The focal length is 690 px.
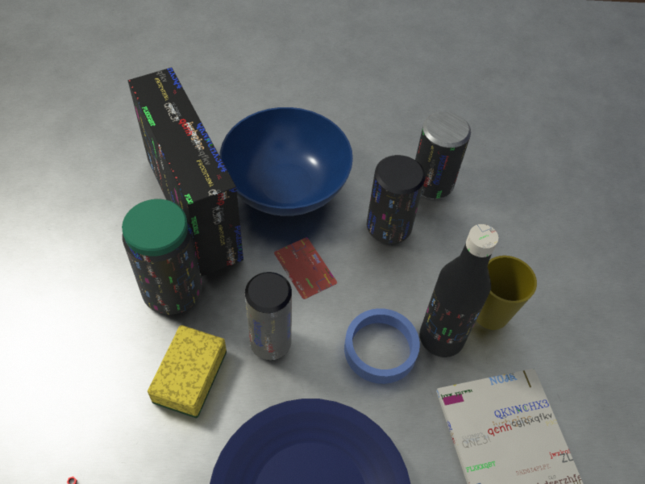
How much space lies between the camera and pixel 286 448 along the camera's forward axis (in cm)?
81.1

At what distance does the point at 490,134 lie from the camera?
111.0cm

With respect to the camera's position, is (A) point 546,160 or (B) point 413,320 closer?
(B) point 413,320

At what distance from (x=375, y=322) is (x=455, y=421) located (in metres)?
0.162

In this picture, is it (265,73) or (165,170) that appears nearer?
(165,170)

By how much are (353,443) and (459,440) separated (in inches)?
4.93

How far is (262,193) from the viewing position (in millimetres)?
1019

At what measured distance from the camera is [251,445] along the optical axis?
0.803 meters

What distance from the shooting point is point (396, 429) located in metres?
0.834

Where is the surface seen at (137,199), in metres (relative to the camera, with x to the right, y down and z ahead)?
(-0.269, -0.061, 1.008)

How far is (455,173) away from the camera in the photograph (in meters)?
0.994

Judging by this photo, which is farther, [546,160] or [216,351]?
[546,160]

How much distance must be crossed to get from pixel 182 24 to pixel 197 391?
702 mm

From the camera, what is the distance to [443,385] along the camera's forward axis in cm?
86.8

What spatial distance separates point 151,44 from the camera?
1.194 m

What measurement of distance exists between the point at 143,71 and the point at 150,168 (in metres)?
0.211

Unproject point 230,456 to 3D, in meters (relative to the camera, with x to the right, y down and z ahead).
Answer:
(-0.104, 0.244, 0.791)
